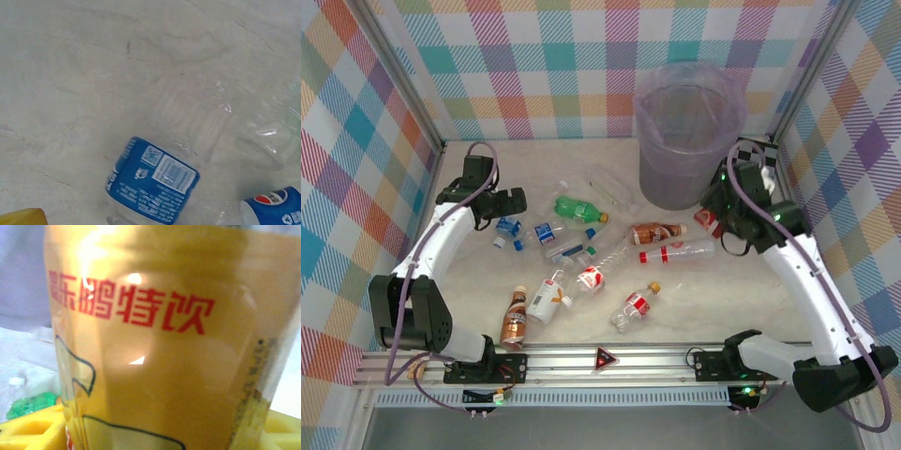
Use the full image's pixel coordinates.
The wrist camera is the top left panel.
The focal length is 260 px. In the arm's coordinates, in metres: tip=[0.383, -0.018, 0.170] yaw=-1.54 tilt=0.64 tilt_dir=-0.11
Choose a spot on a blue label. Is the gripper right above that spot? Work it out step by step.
Blue label: pixel (152, 186)
Spot straight below the gripper: (163, 197)
Gap right in the image ≈ -0.008 m
Gap up in the image ≈ 0.008 m
Image right, in the arm's axes = (cos(yaw), sin(yaw)) = (cos(-1.54), sin(-1.54)) = (0.031, -1.000)
Image up, in the arm's axes = (-sin(yaw), cos(yaw)) = (1.000, 0.031)
Move = gap right × image right + gap up × image up = -0.008 × (0.031, -1.000) + 0.008 × (1.000, 0.031) = (0.008, 0.008) m
Target = tip + move = (0.383, -0.018) + (0.008, 0.008) = (0.391, -0.010) m
Length of the move = √(0.008² + 0.008²) = 0.011 m
Lined up (within 0.02 m)? 0.011 < 0.02, so yes
